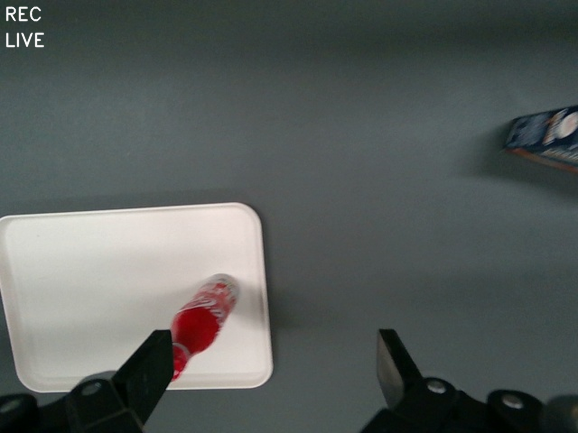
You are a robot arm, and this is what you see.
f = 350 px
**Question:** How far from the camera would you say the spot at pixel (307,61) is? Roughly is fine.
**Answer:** That's 17 inches.

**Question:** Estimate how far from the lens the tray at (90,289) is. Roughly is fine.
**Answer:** Close to 19 inches.

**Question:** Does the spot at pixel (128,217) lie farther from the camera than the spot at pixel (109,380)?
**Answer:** yes

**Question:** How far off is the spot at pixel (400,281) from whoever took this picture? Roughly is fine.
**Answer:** Looks like 19 inches.

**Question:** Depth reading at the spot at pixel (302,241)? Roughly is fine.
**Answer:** Close to 18 inches.

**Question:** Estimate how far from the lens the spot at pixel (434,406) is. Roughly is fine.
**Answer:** That's 3 inches.

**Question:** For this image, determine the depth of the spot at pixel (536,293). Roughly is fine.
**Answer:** About 18 inches.

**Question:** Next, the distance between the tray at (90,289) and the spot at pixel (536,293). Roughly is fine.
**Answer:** My estimate is 24 inches.

